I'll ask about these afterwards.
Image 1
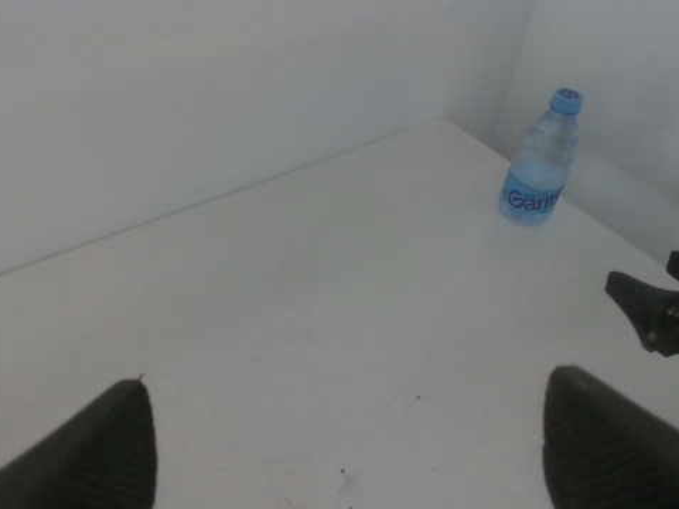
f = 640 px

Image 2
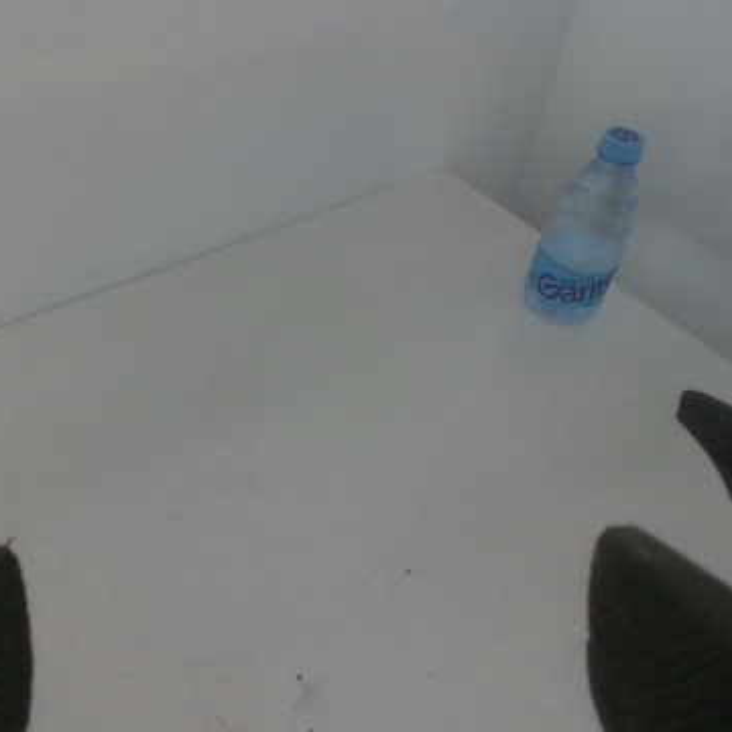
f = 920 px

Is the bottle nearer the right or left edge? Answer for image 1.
right

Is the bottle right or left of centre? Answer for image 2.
right

